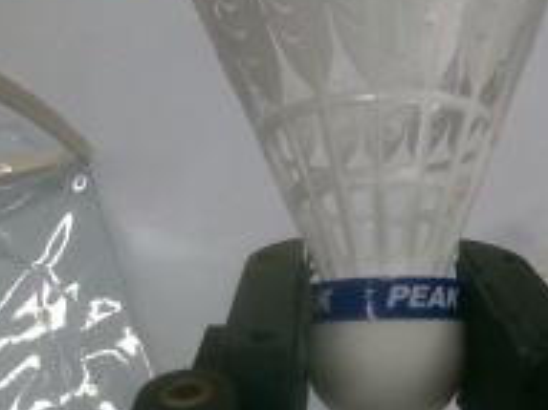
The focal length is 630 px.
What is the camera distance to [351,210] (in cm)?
8.8

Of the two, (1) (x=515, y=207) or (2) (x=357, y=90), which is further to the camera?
(1) (x=515, y=207)

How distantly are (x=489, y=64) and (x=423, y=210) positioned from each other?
22 mm

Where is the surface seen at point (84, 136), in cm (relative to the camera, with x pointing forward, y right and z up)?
(32.9, -9.6, 3.4)

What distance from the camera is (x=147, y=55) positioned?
352mm

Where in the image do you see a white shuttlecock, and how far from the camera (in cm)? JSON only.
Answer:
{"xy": [383, 124], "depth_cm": 8.4}

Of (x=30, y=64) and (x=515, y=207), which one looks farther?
(x=515, y=207)

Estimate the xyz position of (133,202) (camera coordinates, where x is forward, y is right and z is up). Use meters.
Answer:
(0.321, -0.070, 0.001)

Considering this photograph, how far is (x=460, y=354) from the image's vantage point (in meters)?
0.090

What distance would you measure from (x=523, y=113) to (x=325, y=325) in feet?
1.128

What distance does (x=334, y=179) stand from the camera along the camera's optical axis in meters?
0.088

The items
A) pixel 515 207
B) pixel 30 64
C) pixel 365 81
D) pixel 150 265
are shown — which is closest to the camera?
pixel 365 81

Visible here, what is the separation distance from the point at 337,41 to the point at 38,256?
0.252 meters

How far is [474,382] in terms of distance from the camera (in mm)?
87

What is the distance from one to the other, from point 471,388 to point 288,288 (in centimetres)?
3.1

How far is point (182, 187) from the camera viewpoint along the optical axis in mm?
328

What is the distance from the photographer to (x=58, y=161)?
1.032 ft

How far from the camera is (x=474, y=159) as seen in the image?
8.8 centimetres
